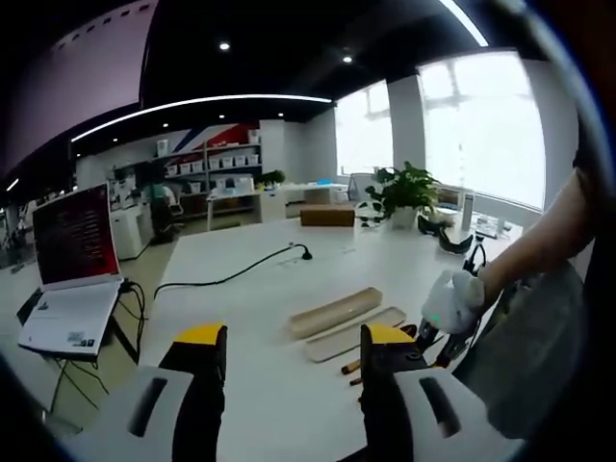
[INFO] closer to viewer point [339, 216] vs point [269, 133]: point [339, 216]
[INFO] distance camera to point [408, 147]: 271 centimetres
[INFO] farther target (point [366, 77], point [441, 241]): point [366, 77]
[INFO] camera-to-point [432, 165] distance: 244 centimetres
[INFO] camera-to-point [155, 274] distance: 221 centimetres
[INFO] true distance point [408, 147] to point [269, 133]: 420 centimetres
